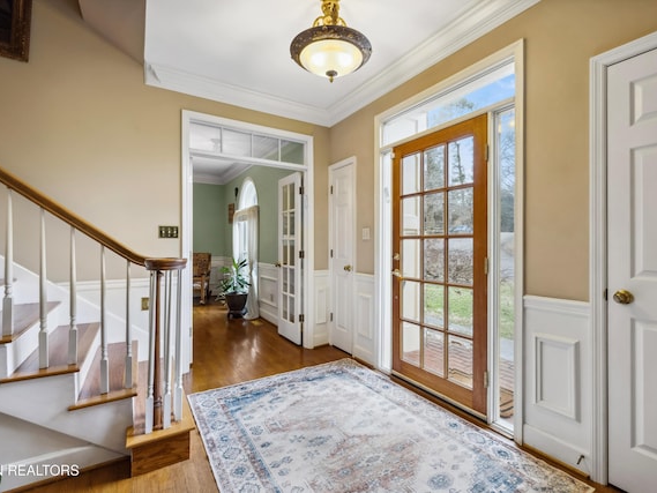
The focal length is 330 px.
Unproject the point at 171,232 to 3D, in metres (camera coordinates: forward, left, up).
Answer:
(3.05, 1.39, 0.12)

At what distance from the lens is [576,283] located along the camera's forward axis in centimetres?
165

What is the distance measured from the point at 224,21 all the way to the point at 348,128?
5.10ft

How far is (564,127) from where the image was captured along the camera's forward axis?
66.6 inches

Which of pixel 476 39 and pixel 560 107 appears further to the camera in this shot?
pixel 476 39

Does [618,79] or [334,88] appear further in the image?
[334,88]

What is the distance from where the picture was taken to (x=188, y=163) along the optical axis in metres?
3.13

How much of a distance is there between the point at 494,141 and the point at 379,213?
3.82 feet

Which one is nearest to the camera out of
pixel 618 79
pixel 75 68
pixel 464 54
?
pixel 618 79

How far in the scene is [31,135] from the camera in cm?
259

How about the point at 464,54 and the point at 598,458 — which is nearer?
the point at 598,458

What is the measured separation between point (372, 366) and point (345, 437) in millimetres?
1180

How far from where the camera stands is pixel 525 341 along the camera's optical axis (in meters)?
1.87

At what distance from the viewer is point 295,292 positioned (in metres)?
3.90

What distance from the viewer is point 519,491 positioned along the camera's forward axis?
151 centimetres

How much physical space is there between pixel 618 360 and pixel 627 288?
347 mm

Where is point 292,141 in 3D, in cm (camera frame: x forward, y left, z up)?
(374, 39, 117)

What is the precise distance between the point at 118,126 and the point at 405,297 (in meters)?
2.79

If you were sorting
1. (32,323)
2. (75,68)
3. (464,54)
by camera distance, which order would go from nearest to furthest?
(32,323)
(464,54)
(75,68)

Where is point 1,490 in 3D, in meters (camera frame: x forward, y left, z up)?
(1.63, 1.52, -1.14)

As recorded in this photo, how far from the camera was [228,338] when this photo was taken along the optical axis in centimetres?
409

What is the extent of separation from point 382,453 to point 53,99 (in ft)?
11.1

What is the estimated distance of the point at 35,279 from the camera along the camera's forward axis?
2497 mm
